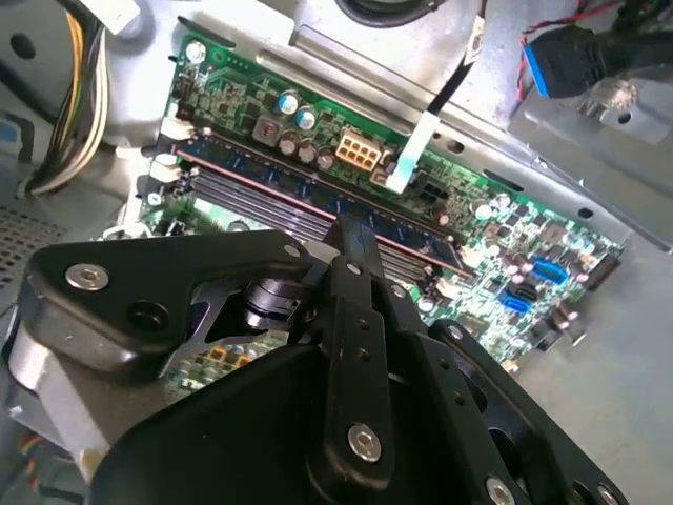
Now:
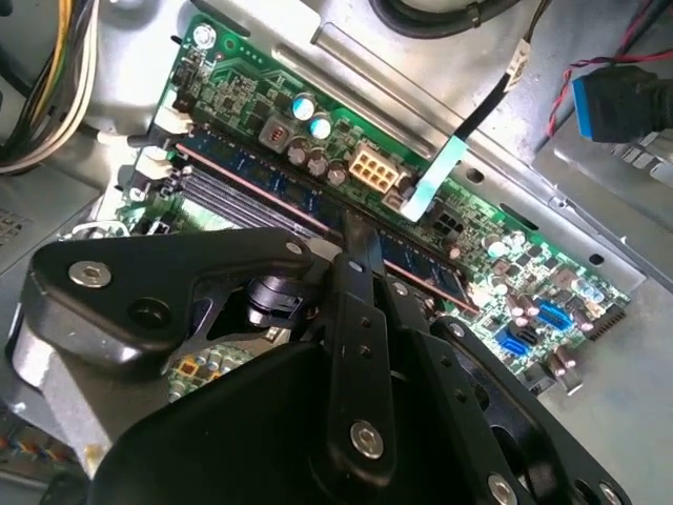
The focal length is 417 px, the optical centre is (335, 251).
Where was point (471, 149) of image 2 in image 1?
[448, 122]
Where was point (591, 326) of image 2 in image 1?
[586, 277]
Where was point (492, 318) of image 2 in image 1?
[492, 279]
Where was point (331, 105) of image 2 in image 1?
[314, 98]
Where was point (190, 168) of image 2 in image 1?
[197, 170]
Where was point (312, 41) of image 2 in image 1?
[291, 44]
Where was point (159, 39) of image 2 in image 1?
[158, 60]
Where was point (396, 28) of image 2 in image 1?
[364, 22]
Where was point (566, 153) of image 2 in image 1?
[534, 114]
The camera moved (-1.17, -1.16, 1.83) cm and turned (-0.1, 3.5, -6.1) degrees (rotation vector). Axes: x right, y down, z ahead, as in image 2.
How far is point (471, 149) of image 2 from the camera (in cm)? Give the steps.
Match in image 1: (448, 122)
Lens distortion: small
Corrected for the turn = (448, 122) rotated by (0.1, -3.5, 6.1) degrees = (434, 134)
Shift in x = 434 - 471 = -37 px
Pixels from centre = 434 - 335 = 99 px
Depth = (focal length * move right - pixels from centre * move ahead) / shift = (417 * (-1.17) - 99 * 1.83) / (-37) = (-487.89 - 181.17) / (-37) = -669.06 / (-37) = 18.1 cm
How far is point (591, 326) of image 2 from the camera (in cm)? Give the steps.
Match in image 1: (586, 277)
Lens distortion: small
Corrected for the turn = (586, 277) rotated by (0.1, -3.5, 6.1) degrees = (549, 300)
Shift in x = 549 - 591 = -42 px
Pixels from centre = 549 - 335 = 214 px
Depth = (focal length * move right - pixels from centre * move ahead) / shift = (417 * (-1.17) - 214 * 1.83) / (-42) = (-487.89 - 391.62) / (-42) = -879.51 / (-42) = 20.9 cm
